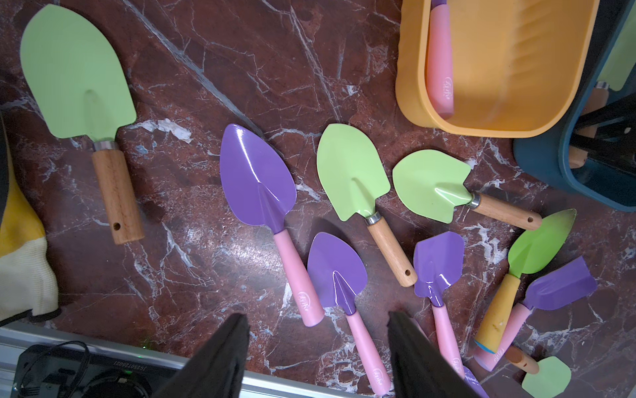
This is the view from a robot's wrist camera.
**left or right for the purple shovel near 257,181**
left

**Would a 40 centimetres advance of the TCP along its approach vector fall short of the yellow tub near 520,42? (Y/N)**
N

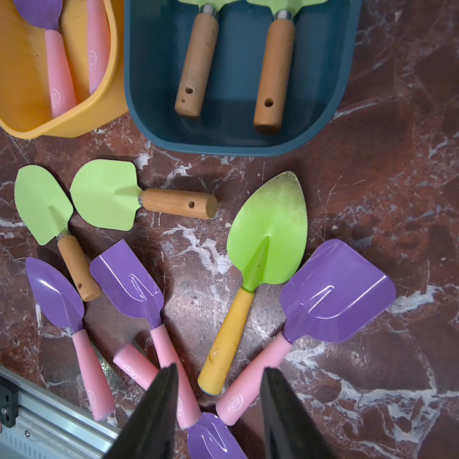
**left or right for the blue tub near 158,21**
left

**Would a 10 centimetres advance of the TCP along its approach vector fall short of the purple shovel near 56,295? (Y/N)**
Y

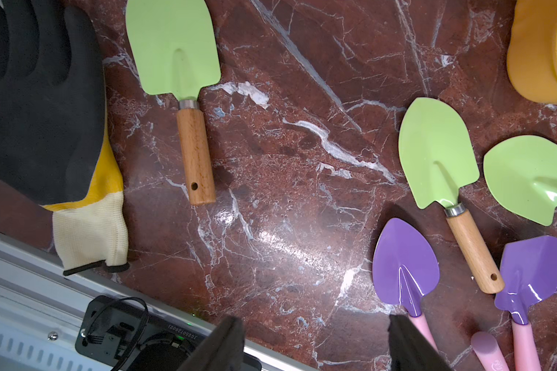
**left or right for the purple shovel near 404,262**
right

**Would a 10 centimetres advance of the TCP along its approach vector fall short of the wooden handle near 190,116? (Y/N)**
Y

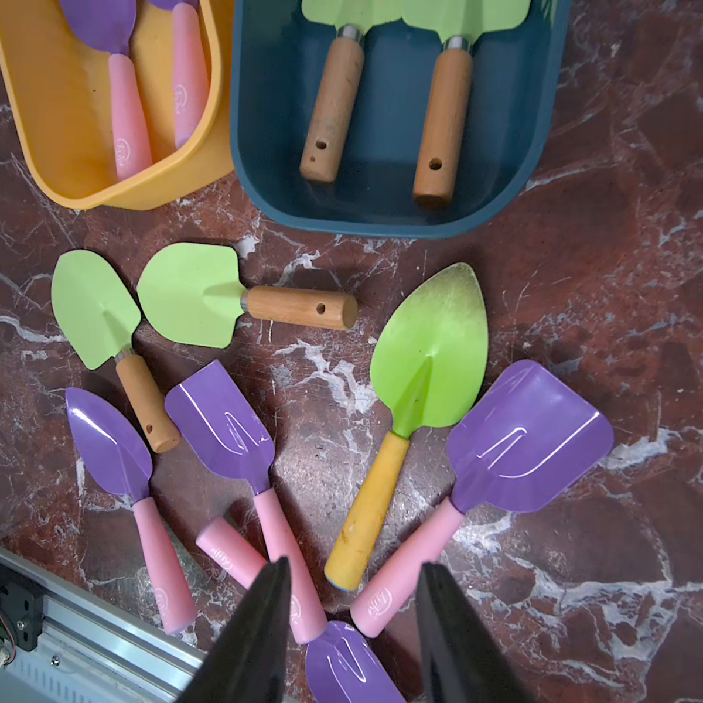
**left or right for the green shovel near 432,347**
right

**Would a 40 centimetres advance of the TCP along its approach vector fall short of the blue tub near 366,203? (Y/N)**
N

